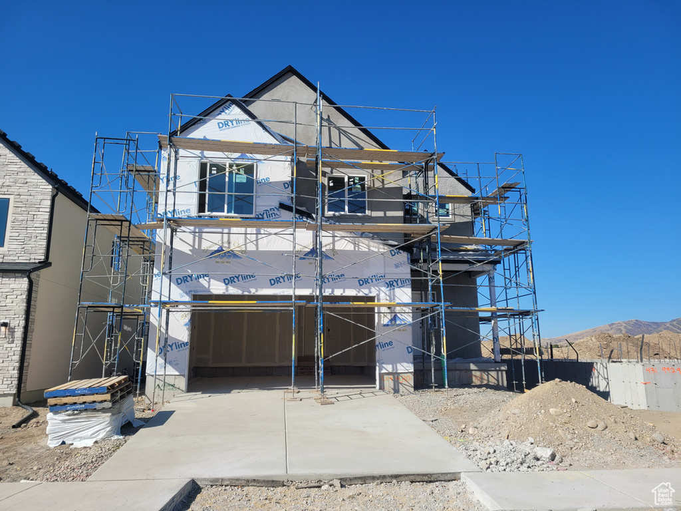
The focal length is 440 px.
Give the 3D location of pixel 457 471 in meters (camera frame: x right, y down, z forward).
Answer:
(1.59, 2.93, 5.99)

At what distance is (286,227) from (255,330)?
17.8 feet

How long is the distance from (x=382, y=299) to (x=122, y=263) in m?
10.4

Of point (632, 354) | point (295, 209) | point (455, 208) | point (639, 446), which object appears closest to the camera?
point (639, 446)

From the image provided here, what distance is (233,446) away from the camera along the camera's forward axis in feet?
23.3

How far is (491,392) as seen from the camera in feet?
40.8

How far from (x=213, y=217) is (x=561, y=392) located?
961 cm

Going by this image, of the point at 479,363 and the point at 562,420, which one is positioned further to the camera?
the point at 479,363

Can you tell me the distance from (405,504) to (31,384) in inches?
394

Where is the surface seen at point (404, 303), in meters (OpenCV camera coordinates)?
(1.79, 1.34, 12.47)

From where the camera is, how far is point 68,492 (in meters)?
5.19

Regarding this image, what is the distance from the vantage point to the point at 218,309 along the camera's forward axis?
1132 centimetres

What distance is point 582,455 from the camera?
22.2 ft

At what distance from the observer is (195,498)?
17.7 feet

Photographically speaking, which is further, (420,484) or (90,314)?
(90,314)

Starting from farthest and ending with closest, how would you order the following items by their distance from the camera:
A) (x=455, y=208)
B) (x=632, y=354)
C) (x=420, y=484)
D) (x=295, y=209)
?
(x=632, y=354), (x=455, y=208), (x=295, y=209), (x=420, y=484)

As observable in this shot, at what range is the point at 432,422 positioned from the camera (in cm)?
890

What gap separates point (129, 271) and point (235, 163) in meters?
8.30

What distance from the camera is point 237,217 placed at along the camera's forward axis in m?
12.6

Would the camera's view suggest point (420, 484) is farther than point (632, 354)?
No

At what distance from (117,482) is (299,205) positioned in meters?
9.21

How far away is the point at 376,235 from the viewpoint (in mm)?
13086

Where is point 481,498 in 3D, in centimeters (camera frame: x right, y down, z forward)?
(168, 291, 529)
